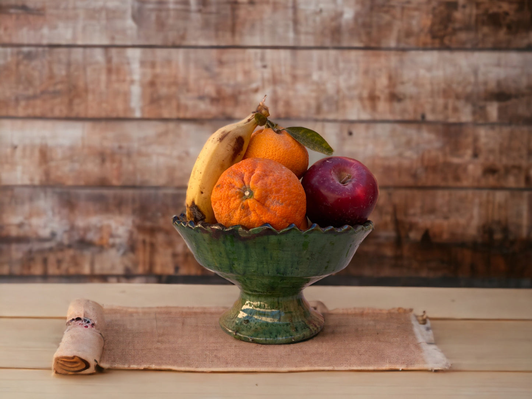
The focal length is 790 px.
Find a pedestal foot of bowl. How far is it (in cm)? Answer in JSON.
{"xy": [272, 318], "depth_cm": 71.6}
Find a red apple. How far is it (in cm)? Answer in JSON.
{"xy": [339, 192], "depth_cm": 69.4}
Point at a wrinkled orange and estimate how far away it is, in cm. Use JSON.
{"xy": [259, 195], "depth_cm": 65.4}
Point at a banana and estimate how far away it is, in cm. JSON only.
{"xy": [218, 162], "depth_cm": 71.9}
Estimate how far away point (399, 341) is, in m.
0.72
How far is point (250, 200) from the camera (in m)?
0.66
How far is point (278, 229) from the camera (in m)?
0.66
